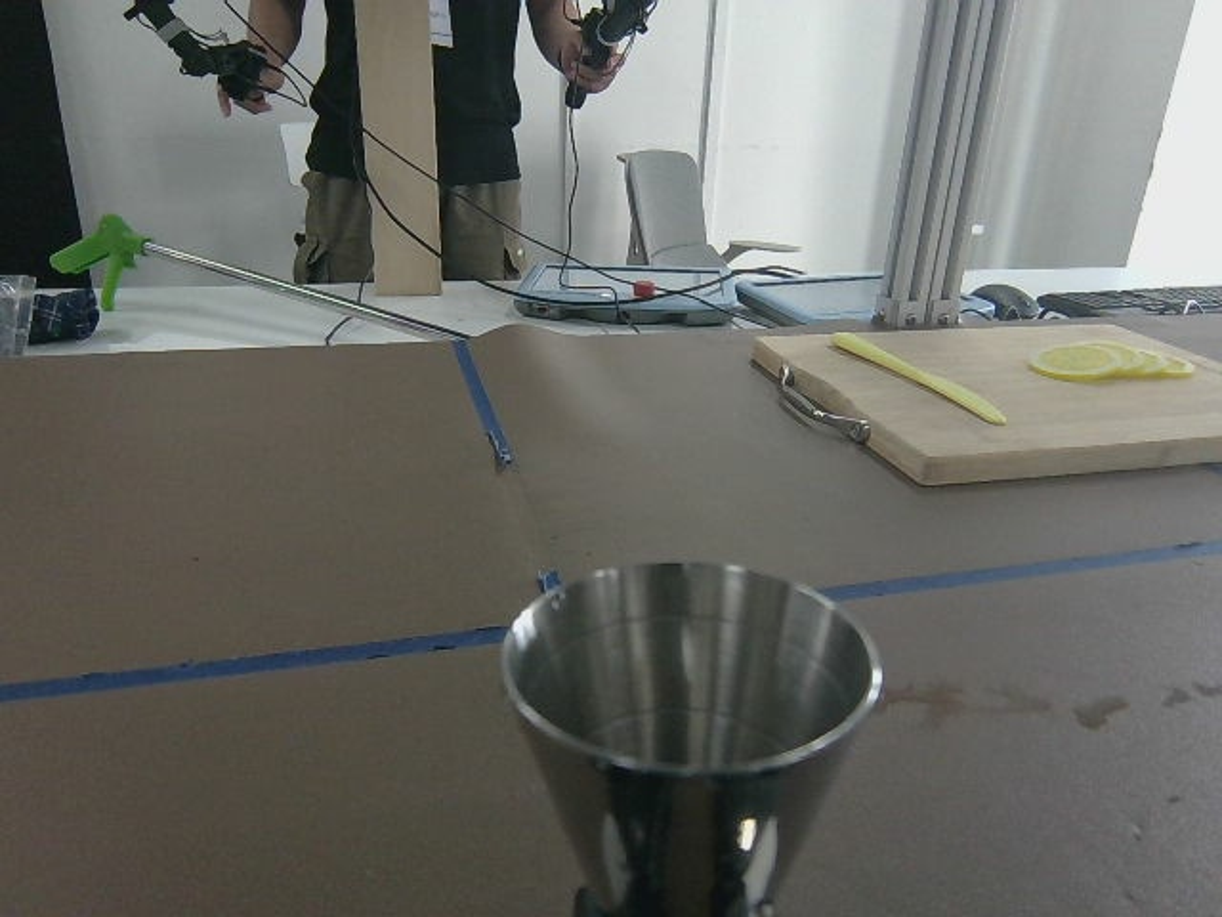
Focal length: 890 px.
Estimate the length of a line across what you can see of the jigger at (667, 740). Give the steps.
Real size ≈ 5.6 cm
Edge pixels: (527, 740), (848, 740)
Size in pixels = 848 − 527 = 321 px
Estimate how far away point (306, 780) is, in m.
0.27
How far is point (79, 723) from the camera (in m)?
0.29
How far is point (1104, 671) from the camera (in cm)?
32.9
